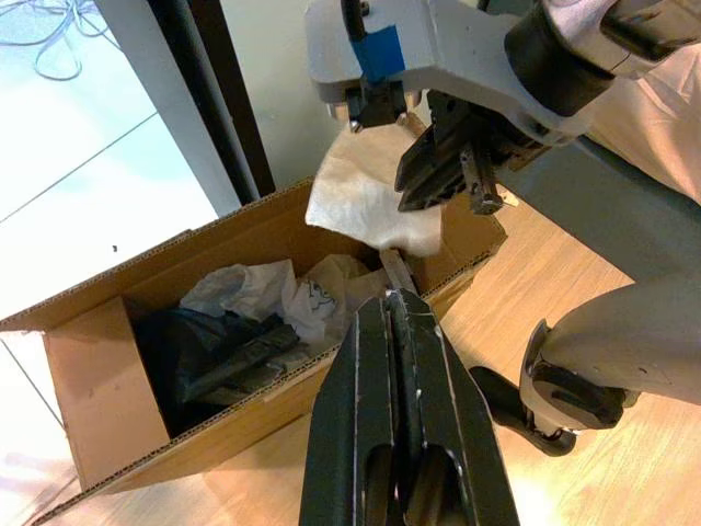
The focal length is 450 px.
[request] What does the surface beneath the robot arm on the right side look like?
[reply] It is a light brown surface with a wood grain look.
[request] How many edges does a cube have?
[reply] A cube has twelve edges.
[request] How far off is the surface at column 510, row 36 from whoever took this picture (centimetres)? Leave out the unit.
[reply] 19.6
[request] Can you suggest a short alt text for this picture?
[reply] Robot arm above an open cardboard box
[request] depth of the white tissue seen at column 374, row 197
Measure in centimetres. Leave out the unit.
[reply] 31.8
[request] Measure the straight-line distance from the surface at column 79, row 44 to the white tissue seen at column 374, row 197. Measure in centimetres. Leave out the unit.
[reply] 107.3
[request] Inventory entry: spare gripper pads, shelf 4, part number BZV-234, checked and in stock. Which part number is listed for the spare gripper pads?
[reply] The spare gripper pads are listed under part number BZV-234.
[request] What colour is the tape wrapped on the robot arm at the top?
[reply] Bright blue
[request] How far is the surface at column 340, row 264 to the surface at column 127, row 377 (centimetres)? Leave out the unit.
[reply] 32.5
